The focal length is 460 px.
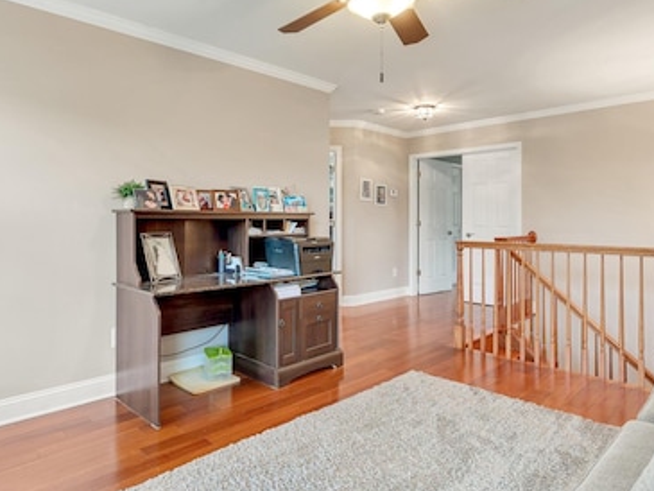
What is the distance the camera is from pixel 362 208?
241 inches

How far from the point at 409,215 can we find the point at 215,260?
12.8 ft

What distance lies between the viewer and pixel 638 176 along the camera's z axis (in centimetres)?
476

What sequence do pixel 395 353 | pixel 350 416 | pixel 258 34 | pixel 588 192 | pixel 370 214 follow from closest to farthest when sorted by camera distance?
pixel 350 416, pixel 258 34, pixel 395 353, pixel 588 192, pixel 370 214

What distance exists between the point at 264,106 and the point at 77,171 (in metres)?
1.59

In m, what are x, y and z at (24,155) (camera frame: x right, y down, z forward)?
(-1.77, -0.54, 2.69)

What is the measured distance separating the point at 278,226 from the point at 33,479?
2.27 metres

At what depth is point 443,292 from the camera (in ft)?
23.3

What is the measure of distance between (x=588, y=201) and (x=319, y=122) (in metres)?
3.21

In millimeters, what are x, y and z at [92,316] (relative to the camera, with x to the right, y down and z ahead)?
(-1508, 441, 3020)

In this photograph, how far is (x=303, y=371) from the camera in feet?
11.0

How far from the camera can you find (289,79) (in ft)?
13.2

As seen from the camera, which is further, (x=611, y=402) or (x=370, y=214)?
(x=370, y=214)

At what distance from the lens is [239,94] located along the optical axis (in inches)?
145

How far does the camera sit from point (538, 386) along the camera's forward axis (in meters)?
3.17

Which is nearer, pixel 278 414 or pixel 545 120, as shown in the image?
pixel 278 414

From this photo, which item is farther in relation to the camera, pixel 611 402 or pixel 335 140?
pixel 335 140

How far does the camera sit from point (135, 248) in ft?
9.60

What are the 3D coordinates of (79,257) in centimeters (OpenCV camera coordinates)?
(-156, 6, 294)

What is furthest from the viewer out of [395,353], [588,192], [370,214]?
[370,214]

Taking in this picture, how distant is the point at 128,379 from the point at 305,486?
4.89ft

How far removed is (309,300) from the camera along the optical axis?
338cm

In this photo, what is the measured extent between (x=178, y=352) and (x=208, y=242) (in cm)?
82
